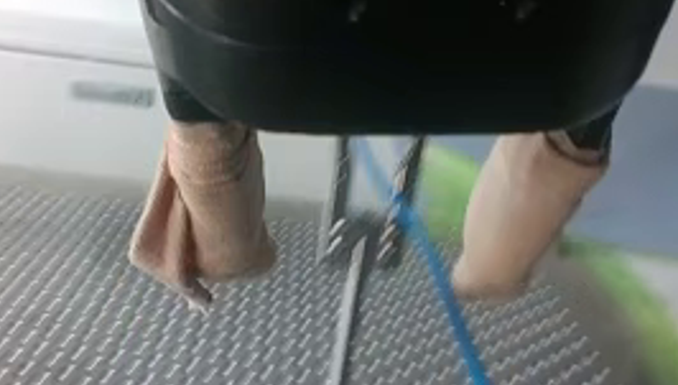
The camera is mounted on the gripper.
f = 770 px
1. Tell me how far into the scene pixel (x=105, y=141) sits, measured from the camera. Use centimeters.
It's about 111.4 cm away.
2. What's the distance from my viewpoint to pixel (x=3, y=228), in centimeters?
Roughly 55.3 cm from the viewpoint.
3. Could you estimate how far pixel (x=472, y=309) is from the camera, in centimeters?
It's about 52.7 cm away.
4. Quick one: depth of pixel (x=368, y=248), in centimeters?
Its depth is about 29.3 cm.
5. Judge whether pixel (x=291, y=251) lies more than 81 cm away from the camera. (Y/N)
N.
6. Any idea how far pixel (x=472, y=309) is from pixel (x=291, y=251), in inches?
It's about 5.7 in.
